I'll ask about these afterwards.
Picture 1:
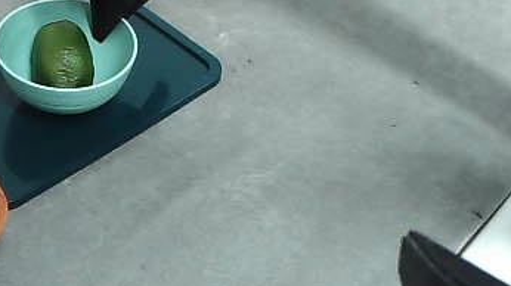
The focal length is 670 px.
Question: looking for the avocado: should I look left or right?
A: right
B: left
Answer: B: left

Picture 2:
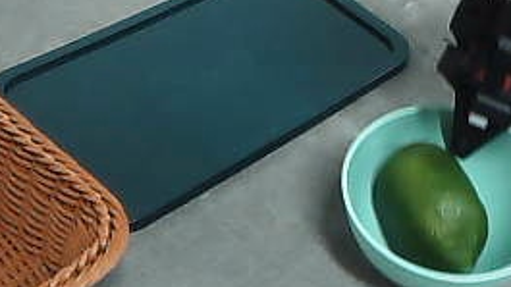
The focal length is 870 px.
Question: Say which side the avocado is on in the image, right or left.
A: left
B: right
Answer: B: right

